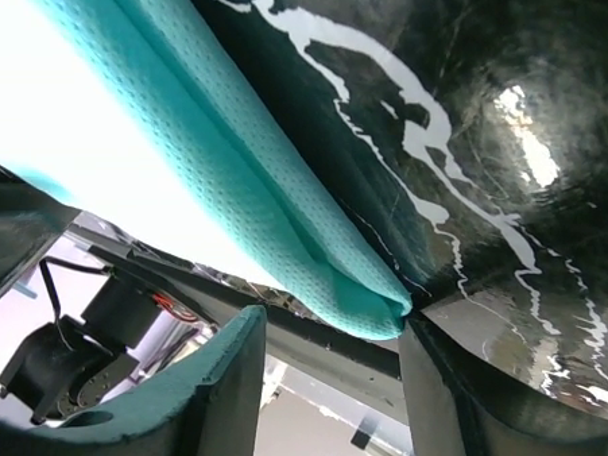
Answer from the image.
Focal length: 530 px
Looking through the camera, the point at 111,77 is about 8.0 cm away.
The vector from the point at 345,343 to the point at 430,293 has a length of 15.2 cm.
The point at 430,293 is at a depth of 12.7 cm.
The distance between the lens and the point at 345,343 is 27.3 cm.
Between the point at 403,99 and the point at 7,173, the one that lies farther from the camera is the point at 7,173.
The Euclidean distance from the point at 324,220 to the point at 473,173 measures 3.7 cm.
